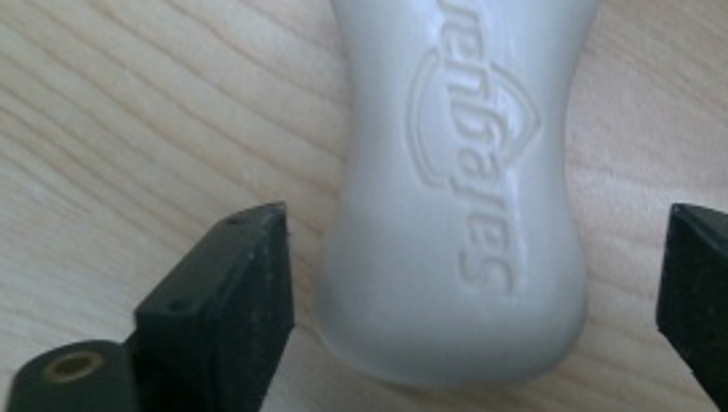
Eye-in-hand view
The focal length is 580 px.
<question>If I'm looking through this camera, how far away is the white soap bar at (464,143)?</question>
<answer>About 3.7 inches</answer>
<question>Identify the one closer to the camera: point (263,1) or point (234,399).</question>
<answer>Point (234,399)</answer>
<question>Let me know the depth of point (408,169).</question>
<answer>About 3.8 inches</answer>
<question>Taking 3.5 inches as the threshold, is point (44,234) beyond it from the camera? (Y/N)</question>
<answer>Y</answer>
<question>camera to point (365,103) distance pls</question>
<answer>About 4.0 inches</answer>
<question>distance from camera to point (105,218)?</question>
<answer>About 5.2 inches</answer>
